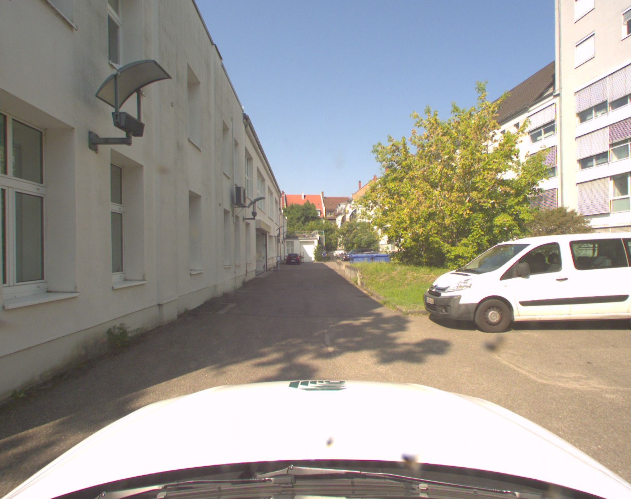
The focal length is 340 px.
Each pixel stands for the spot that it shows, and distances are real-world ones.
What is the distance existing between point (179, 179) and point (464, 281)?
23.2ft

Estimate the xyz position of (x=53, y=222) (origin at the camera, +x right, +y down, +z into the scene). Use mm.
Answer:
(-3624, -372, 4708)

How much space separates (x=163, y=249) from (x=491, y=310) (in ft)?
22.5

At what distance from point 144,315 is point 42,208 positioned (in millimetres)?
2742

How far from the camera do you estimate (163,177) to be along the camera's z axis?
738 cm

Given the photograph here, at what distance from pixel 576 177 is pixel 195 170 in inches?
994

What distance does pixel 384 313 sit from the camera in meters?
8.90

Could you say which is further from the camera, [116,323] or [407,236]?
[407,236]

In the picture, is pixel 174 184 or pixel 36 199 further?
pixel 174 184

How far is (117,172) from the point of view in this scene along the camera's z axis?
6.30 meters

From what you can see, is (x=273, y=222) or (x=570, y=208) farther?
(x=273, y=222)

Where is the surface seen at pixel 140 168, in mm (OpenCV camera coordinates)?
(-3473, -1583, 6759)

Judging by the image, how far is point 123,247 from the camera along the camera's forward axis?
6.65 meters

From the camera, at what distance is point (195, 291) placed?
9.82 metres

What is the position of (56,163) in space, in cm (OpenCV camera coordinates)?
(-357, -117, 470)

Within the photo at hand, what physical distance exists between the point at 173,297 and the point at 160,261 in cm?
98

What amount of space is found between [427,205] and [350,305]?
9179 mm

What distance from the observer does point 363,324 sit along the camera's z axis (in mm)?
7471

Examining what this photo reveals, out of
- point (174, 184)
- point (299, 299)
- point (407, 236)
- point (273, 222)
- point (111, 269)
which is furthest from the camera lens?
point (273, 222)

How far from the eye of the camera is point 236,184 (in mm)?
15719

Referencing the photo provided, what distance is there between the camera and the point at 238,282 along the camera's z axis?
15936 millimetres

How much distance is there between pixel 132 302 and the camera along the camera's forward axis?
623cm

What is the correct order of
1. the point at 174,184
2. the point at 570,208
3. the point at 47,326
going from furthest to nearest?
the point at 570,208 > the point at 174,184 > the point at 47,326
